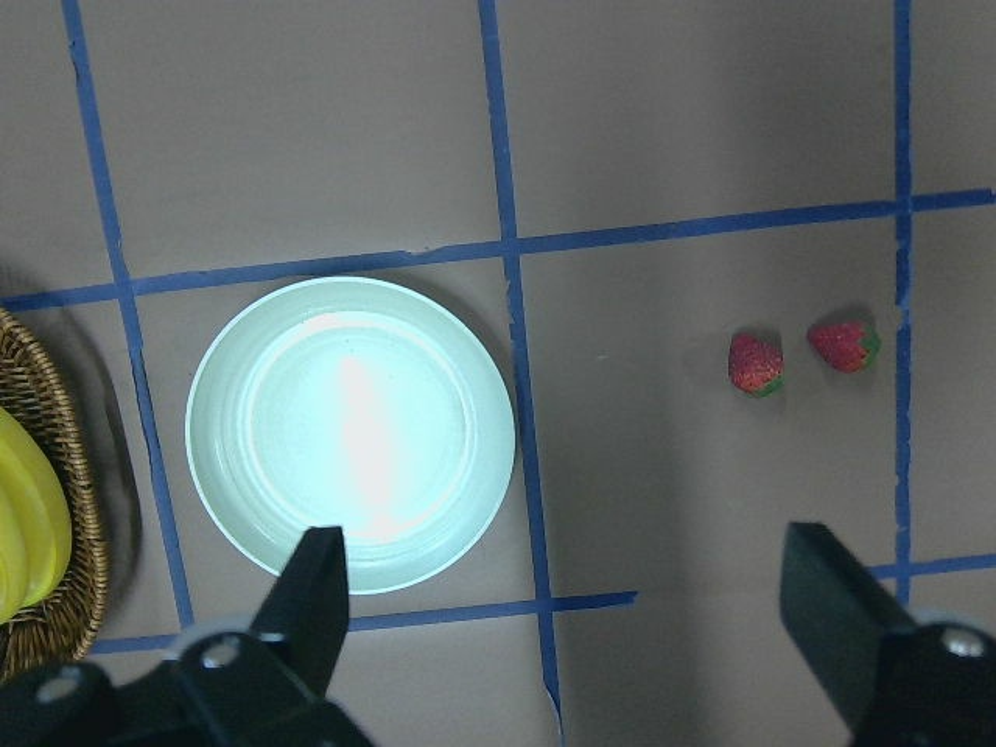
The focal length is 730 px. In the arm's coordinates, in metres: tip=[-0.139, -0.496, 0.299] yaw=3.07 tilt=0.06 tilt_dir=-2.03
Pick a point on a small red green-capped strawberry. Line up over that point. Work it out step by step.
Small red green-capped strawberry: pixel (755, 361)
Where the gripper would land: (529, 361)
Error right in the picture ≈ 0.134 m
Error up in the picture ≈ 0.002 m
Picture right, in the arm's axes = (cos(yaw), sin(yaw)) = (cos(3.07), sin(3.07)) = (-0.997, 0.072)
Picture up, in the arm's axes = (-sin(yaw), cos(yaw)) = (-0.072, -0.997)
Move = error right · picture right + error up · picture up = 0.134 · (-0.997, 0.072) + 0.002 · (-0.072, -0.997) = (-0.134, 0.008) m
Goal = tip + move = (-0.139, -0.496) + (-0.134, 0.008) = (-0.273, -0.488) m
Length of the move = √((-0.134)² + 0.008²) = 0.134 m
Lined up before the move (within 0.02 m)? 0.134 ≥ 0.02, so no
